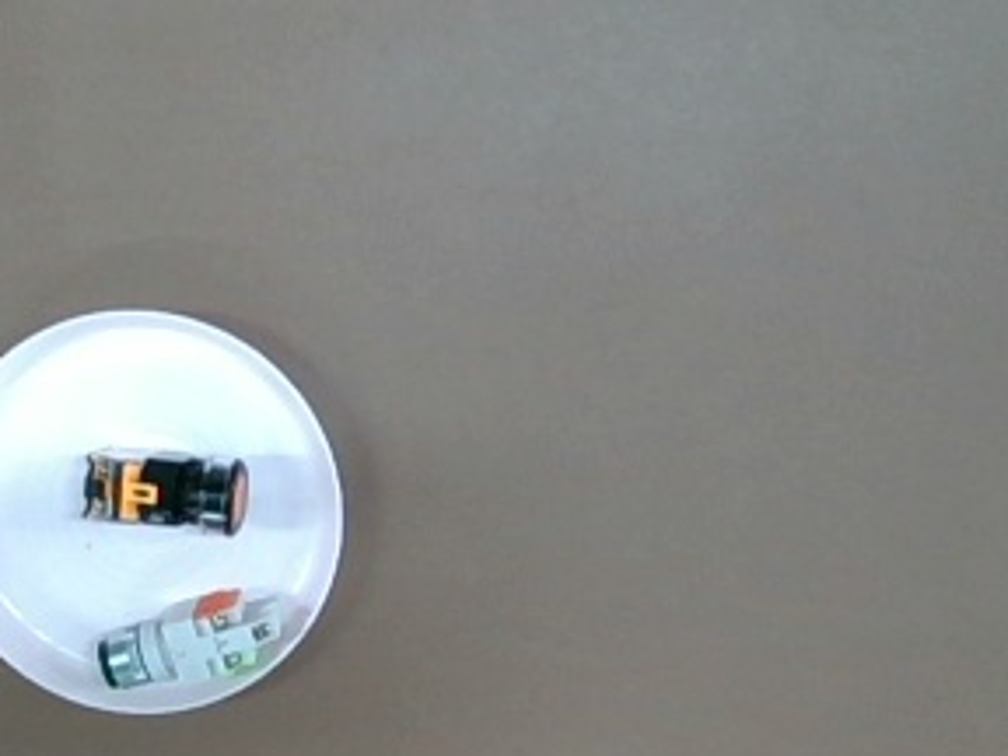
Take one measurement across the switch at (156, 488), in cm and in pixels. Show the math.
Real span ≈ 7.5 cm
Edges: (84, 481), (248, 499)
Apparent span = √((248 − 84)² + (499 − 481)²) = 165 px
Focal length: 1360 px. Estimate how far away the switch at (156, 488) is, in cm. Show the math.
Distance from the camera = focal length × real span ÷ apparent span = 1360 × 7.5 ÷ 165 = 61.8 cm
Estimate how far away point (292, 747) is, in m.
0.641
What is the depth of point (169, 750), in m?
0.644
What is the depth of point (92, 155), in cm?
59.6
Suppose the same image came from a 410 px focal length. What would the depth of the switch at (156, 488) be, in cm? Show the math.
Distance from the camera = focal length × real span ÷ apparent span = 410 × 7.5 ÷ 165 = 18.6 cm
